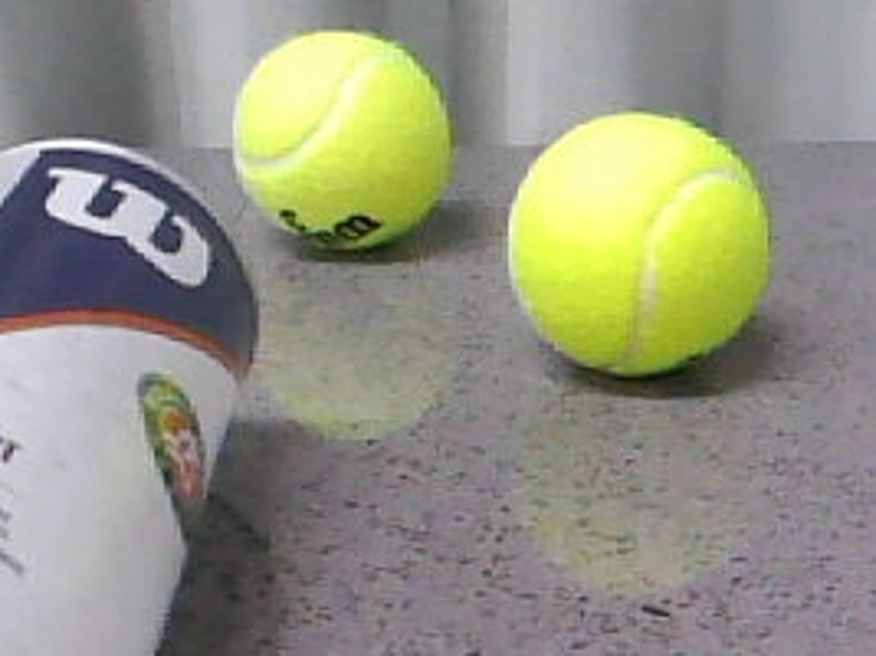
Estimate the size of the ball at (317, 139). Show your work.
Real size ≈ 6.7 cm
Edge pixels: (234, 139), (451, 139)
Apparent size = 451 - 234 = 217 px
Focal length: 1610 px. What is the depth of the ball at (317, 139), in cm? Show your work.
Distance from the camera = focal length × real size / apparent size = 1610 × 6.7 / 217 = 49.7 cm
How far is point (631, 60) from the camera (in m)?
0.629
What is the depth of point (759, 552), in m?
0.334
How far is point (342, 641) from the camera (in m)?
0.302
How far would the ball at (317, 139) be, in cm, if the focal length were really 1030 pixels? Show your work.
Distance from the camera = focal length × real size / apparent size = 1030 × 6.7 / 217 = 31.8 cm
